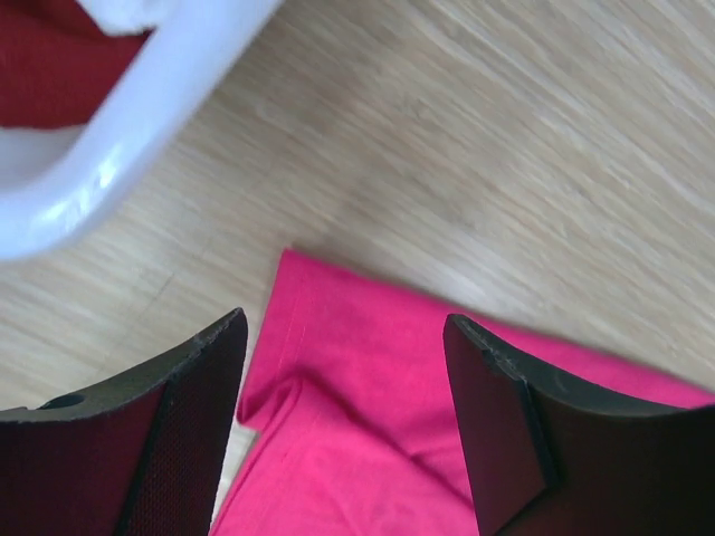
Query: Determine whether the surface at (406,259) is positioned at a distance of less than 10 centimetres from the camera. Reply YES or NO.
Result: NO
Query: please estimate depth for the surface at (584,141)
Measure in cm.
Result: Estimated at 19.5 centimetres.
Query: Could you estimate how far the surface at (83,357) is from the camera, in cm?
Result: Roughly 21.0 centimetres.
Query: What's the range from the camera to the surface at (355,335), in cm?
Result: It's roughly 21.4 centimetres from the lens.
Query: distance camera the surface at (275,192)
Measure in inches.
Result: About 7.6 inches.
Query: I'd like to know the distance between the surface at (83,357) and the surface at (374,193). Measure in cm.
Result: Straight line: 16.1 centimetres.
